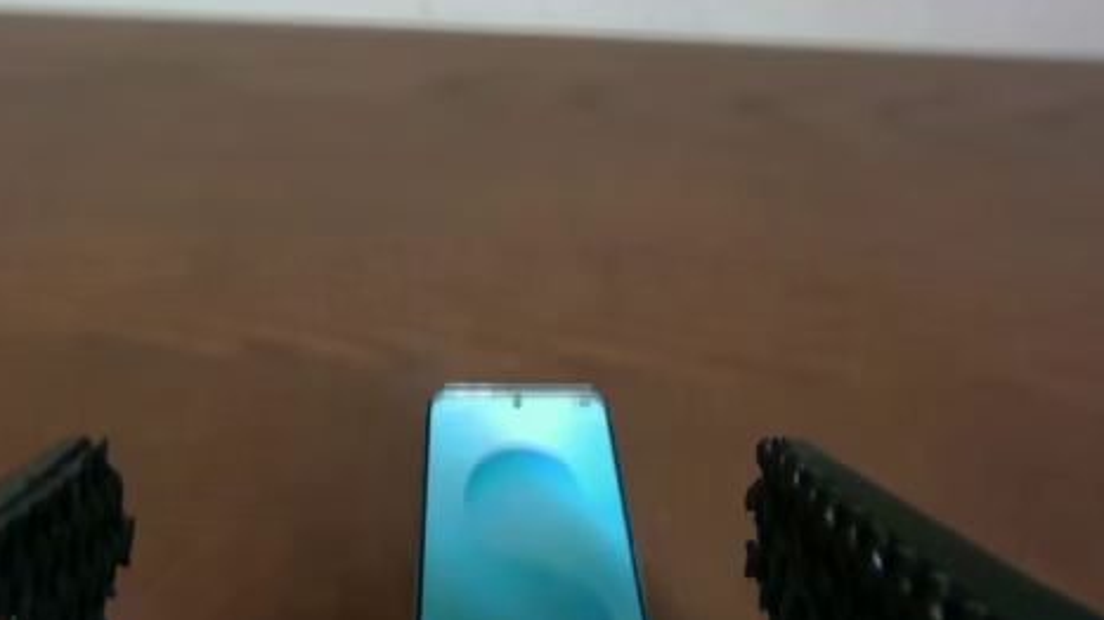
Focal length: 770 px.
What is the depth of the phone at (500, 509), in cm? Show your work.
True size ~ 6.7 cm
Edge pixels: (424, 509), (625, 509)
Size in pixels = 625 - 424 = 201 px
Depth = focal length * true size / size in pixels = 770 * 6.7 / 201 = 25.7 cm
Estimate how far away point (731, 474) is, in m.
0.280
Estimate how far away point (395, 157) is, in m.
0.453
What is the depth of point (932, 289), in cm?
36.5
